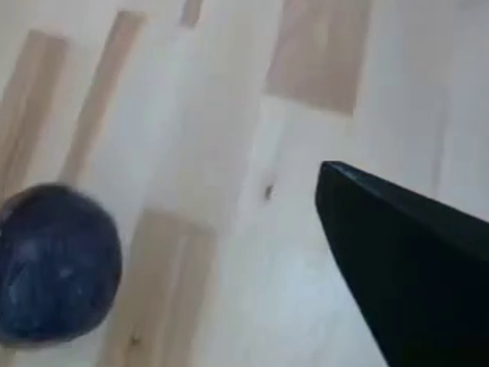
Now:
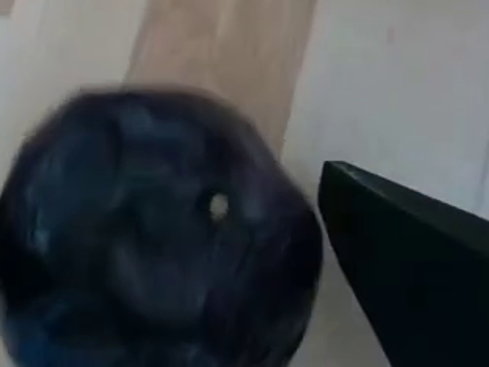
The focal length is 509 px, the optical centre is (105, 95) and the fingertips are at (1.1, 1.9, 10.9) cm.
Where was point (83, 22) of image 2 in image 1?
[241, 38]
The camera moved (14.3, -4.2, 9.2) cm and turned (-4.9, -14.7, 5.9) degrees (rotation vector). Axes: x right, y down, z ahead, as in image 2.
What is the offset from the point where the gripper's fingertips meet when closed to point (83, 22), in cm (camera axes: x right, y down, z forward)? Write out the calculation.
Match in image 1: (241, 38)
Lens distortion: small
Without the rotation = (241, 38) rotated by (4.9, 14.7, -5.9) degrees = (388, -39)
Parallax in x = 388 - 83 = 305 px
Pixels from centre = 388 - 105 = 283 px
Depth = (focal length * move right - pixels from centre * move ahead) / parallax = (509 * 14.3 - 283 * 9.2) / 305 = (7278.7 - 2603.6) / 305 = 4675.1 / 305 = 15.3 cm
Right of the camera = (x - centre x) * depth / focal length = (83 - 105) * 15.3 / 509 = -0.7 cm
Down from the camera = (y - centre y) * depth / focal length = (22 - 95) * 15.3 / 509 = -2.2 cm
Offset = (right, down, depth) - fingertips = (-0.7, -2.2, 15.3) - (1.1, 1.9, 10.9) = (-1.8, -4.1, 4.4) cm
Between the fingers? no
